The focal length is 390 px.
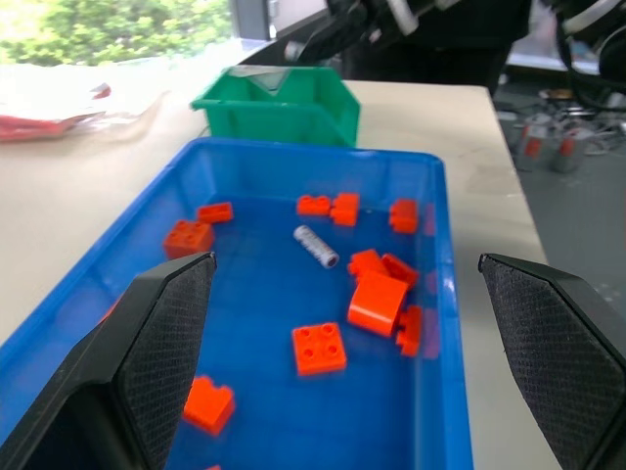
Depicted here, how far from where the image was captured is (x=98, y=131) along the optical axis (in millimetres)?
528

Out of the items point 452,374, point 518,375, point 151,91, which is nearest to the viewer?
point 518,375

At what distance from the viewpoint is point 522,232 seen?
349 mm

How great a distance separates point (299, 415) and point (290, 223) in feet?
0.56

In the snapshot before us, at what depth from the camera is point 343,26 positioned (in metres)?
0.36

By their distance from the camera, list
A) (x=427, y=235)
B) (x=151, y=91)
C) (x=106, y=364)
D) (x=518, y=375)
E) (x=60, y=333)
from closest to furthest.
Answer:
(x=106, y=364) → (x=518, y=375) → (x=60, y=333) → (x=427, y=235) → (x=151, y=91)

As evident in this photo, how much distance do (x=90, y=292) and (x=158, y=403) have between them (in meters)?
0.20

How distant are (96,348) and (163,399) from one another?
0.62 inches

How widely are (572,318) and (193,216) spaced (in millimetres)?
321

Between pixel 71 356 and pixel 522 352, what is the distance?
0.09 m

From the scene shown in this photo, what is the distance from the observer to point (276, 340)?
0.828ft

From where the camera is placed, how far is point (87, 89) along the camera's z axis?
0.57 m

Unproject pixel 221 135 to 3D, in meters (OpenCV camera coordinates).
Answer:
(-0.097, -0.112, 0.410)

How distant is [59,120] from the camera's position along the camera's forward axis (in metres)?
0.50

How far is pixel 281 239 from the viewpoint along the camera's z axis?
33.0cm

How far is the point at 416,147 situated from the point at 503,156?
0.10 m

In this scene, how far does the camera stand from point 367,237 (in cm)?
32.9

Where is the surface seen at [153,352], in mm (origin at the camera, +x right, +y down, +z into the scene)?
(-27, 19, 65)

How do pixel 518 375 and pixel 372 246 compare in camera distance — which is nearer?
pixel 518 375

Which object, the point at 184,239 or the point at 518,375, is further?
the point at 184,239

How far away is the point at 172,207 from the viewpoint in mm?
320

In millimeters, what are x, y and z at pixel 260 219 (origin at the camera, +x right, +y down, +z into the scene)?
(-47, -18, 350)

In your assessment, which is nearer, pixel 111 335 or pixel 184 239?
pixel 111 335
